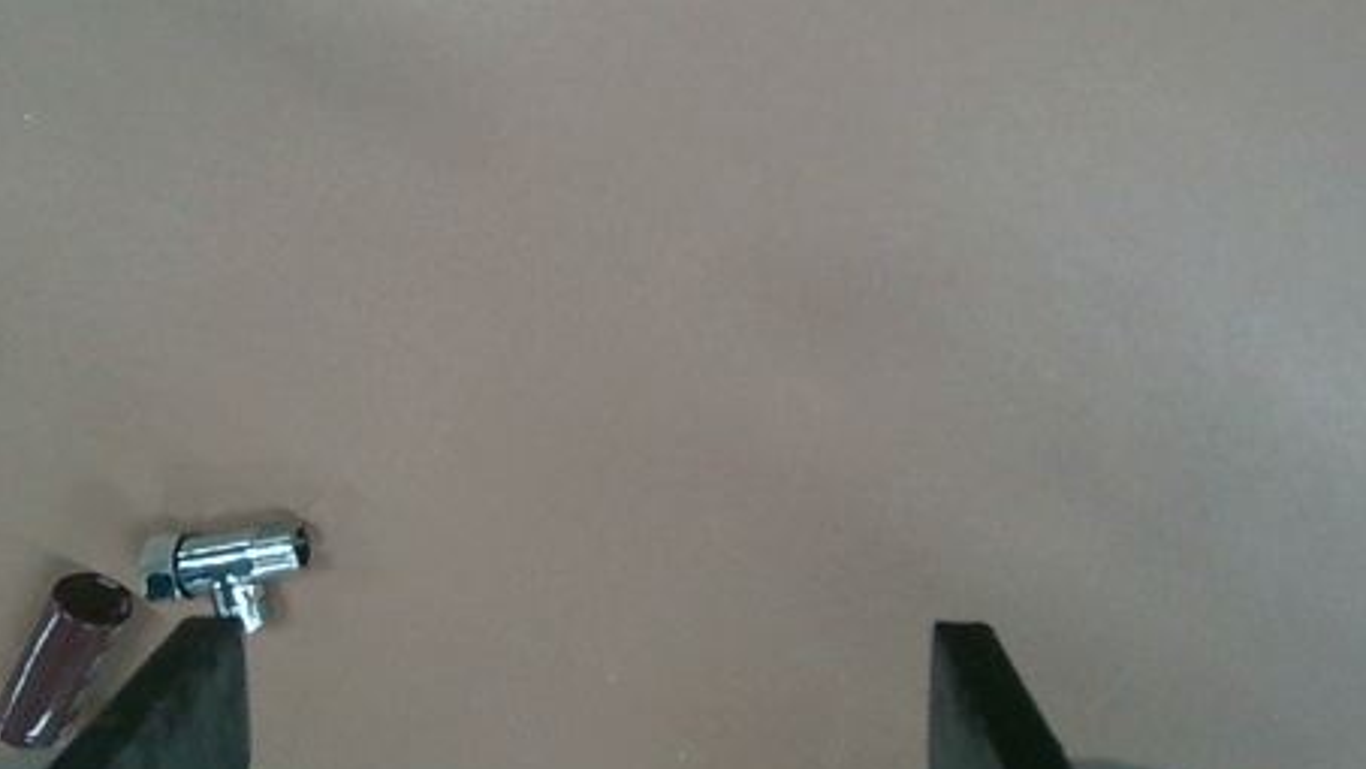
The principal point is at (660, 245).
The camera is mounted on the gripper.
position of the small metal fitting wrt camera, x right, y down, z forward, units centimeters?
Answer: (-15.8, 11.6, 42.7)
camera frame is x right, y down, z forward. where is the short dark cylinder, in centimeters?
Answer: (-22.2, 15.1, 42.8)
